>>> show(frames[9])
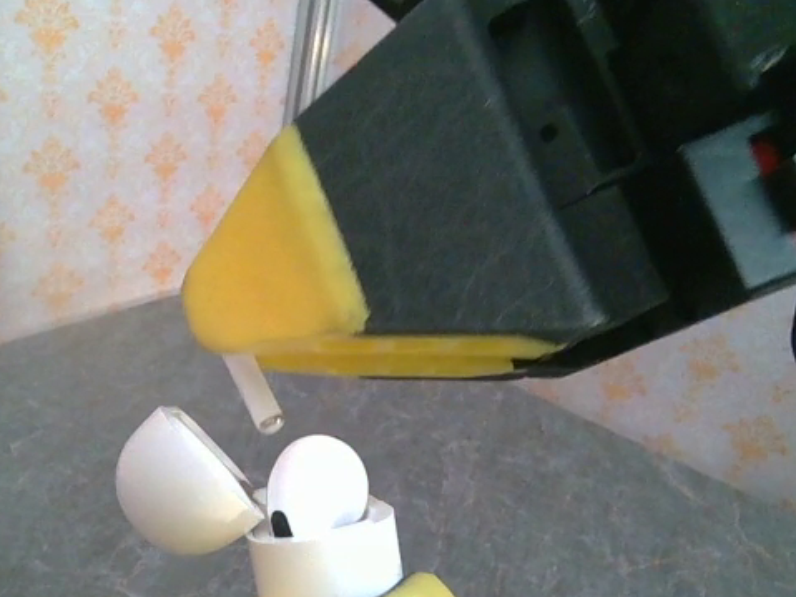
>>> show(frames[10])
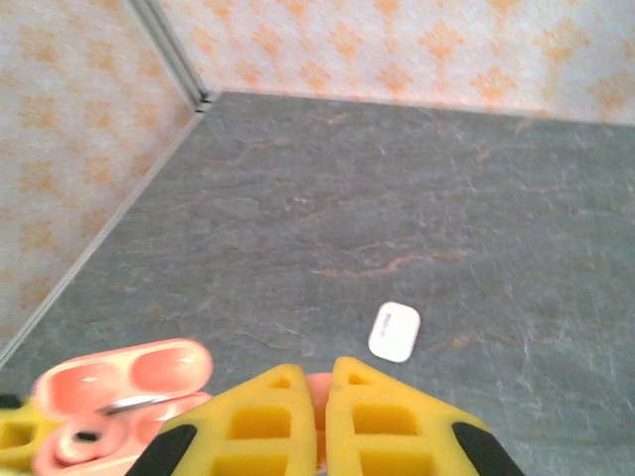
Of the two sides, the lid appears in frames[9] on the left.
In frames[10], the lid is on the left.
